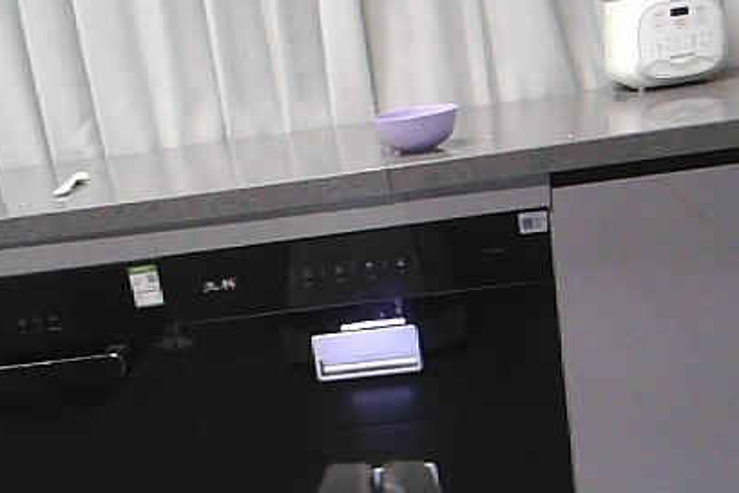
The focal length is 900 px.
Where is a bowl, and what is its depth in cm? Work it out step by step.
Pixel: (413, 129)
Edges: (380, 135), (453, 123)
Size in the image = sqrt((453 - 380)^2 + (135 - 123)^2) = 74 px
True size ≈ 10.9 cm
Distance = focal length * true size / size in the image = 900 * 10.9 / 74 = 132.6 cm
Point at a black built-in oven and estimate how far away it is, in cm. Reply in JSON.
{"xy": [96, 441], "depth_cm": 144.2}
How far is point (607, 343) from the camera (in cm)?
133.7
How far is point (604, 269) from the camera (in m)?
1.301
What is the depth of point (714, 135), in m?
1.222
